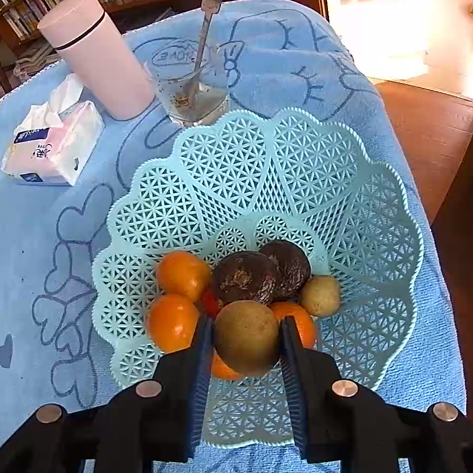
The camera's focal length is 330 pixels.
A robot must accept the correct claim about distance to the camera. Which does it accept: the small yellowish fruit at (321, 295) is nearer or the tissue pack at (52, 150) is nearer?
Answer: the small yellowish fruit is nearer
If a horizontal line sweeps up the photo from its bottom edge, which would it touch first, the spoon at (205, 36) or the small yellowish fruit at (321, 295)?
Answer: the small yellowish fruit
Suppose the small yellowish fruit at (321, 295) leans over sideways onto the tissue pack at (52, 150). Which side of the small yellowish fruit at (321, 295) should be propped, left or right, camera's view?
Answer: left
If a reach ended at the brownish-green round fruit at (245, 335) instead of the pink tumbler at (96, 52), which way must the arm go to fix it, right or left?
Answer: left
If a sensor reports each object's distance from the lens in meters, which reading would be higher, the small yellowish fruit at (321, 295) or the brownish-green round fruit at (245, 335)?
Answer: the small yellowish fruit
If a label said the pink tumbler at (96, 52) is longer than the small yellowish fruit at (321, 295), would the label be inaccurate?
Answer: no
